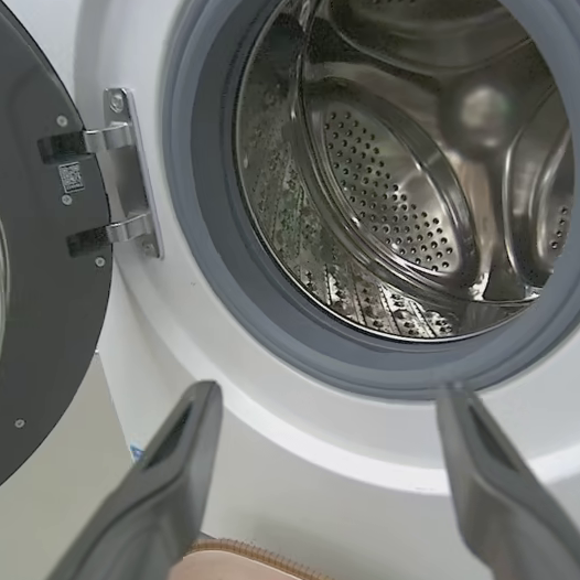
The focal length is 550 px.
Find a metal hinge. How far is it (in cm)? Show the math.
Location: (116, 143)
Edges: (104, 95), (131, 240)
Apparent size = sqrt((131 - 104)**2 + (240 - 95)**2) = 147 px
Physical size ~ 11.5 cm
Depth = focal length * physical size / apparent size = 550 * 11.5 / 147 = 43.0 cm
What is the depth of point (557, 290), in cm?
34.3
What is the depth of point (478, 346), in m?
0.402
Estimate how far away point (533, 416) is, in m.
0.395
